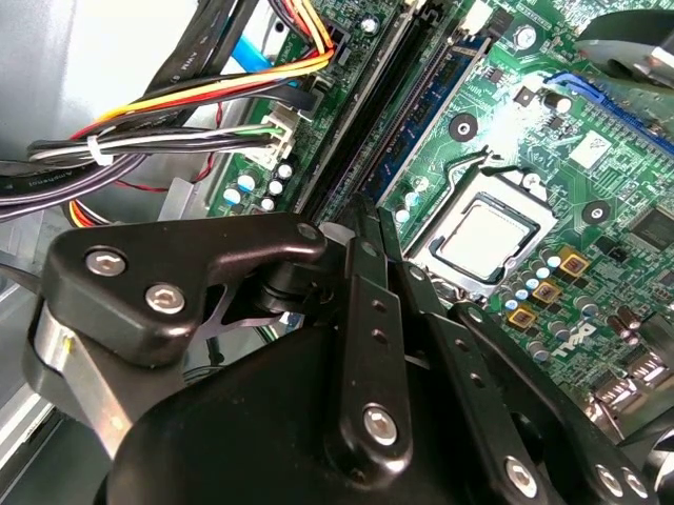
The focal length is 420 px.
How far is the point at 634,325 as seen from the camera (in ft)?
0.664

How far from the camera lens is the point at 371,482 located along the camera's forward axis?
0.199 ft

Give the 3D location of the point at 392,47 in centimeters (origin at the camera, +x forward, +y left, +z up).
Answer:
(15.1, -2.1, 7.3)

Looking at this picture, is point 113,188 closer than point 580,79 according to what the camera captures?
No

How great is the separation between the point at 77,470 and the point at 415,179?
0.731 feet

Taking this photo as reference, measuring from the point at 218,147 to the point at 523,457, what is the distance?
0.122 metres

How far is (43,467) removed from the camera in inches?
8.01

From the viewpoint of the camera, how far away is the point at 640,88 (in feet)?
0.385

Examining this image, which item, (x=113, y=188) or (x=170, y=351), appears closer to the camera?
(x=170, y=351)

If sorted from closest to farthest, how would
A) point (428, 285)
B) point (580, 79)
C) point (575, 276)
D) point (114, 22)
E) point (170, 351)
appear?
point (170, 351) < point (428, 285) < point (580, 79) < point (114, 22) < point (575, 276)

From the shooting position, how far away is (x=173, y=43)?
180mm

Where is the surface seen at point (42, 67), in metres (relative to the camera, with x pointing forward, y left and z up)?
(0.188, 0.134, 0.083)

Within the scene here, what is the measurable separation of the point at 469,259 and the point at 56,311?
169 millimetres

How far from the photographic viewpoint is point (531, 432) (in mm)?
98

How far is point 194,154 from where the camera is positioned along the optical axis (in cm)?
19.9

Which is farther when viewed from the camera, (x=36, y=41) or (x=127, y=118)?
(x=36, y=41)

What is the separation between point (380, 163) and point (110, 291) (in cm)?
13.3

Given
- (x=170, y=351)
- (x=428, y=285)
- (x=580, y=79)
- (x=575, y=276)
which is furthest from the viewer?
(x=575, y=276)

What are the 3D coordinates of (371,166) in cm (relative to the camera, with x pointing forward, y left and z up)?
(18.0, -1.5, 3.6)

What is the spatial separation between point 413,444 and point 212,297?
5.7 centimetres

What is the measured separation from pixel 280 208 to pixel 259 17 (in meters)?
0.077

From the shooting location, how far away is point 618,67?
12.4 cm

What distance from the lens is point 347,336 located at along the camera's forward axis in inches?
3.20
